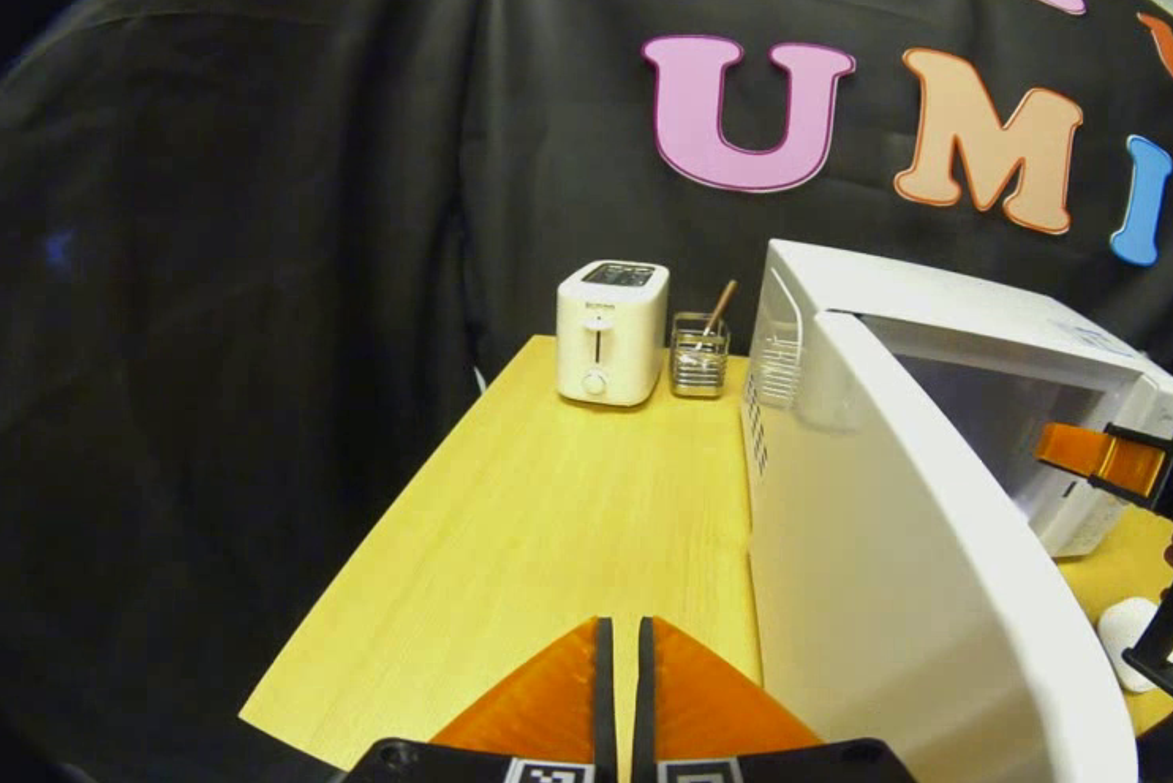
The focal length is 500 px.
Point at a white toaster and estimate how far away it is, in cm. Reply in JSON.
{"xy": [612, 329], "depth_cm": 58.0}
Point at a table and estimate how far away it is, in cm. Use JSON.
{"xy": [549, 524], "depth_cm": 43.5}
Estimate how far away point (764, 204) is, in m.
0.709
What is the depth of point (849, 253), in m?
0.494
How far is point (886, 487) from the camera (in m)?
0.185
